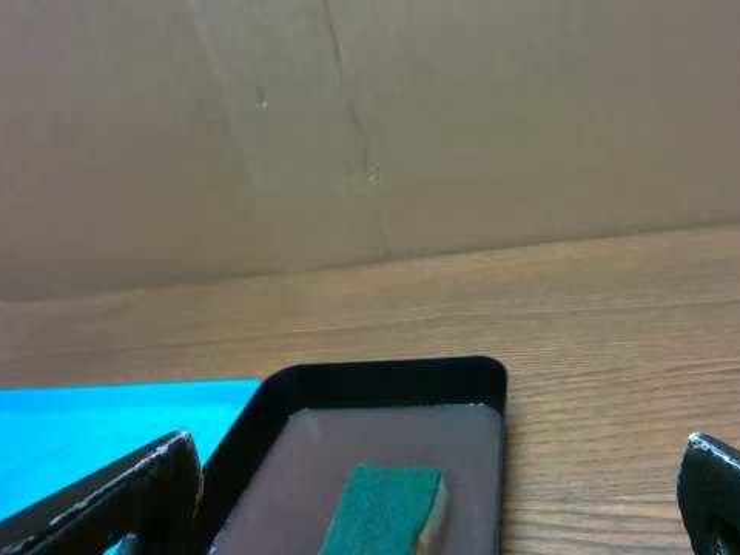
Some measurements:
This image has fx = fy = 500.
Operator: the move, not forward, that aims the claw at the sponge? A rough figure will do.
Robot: left: 3 cm, down: 16 cm
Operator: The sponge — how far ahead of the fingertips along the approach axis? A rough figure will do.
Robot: about 11 cm
